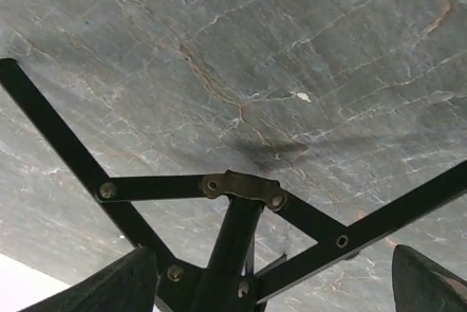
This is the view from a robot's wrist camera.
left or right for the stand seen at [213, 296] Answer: Should be left.
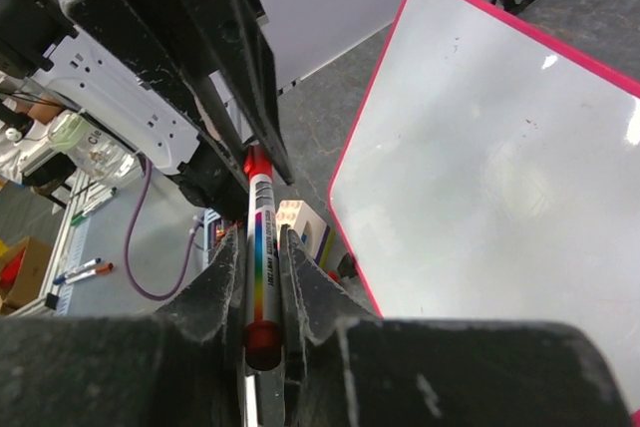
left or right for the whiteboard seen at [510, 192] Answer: Should be right.
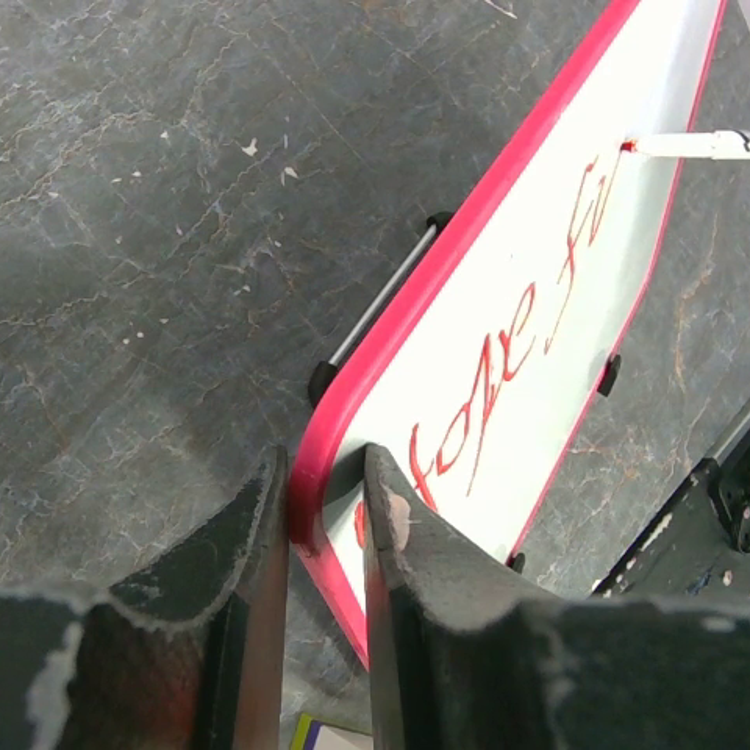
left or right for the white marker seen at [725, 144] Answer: Should be right.
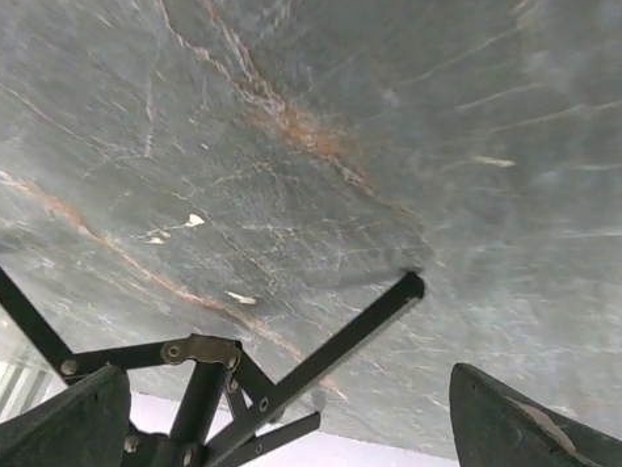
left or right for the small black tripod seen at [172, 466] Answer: Should be left.
